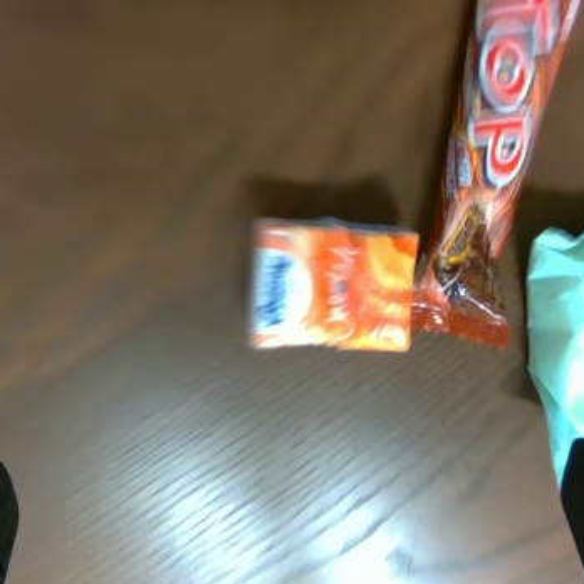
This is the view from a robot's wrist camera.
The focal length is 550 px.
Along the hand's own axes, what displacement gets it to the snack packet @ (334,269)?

2.6cm to the right, then 2.0cm down, then 16.2cm forward

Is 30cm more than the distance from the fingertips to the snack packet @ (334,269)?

yes

